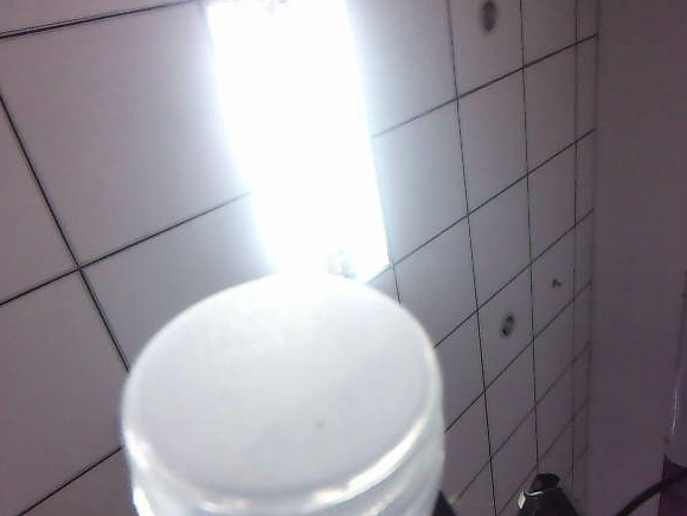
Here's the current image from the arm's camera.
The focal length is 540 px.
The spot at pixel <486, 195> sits 2.85 metres from the camera.
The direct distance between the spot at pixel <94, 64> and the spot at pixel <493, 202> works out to 2.07 metres.
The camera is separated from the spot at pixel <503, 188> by 2.94 metres.
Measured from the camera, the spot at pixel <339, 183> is 2.15 metres away.
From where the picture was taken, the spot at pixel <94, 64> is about 1.48 metres away.
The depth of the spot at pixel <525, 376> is 3.52 metres.
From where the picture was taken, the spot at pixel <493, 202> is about 2.90 metres away.
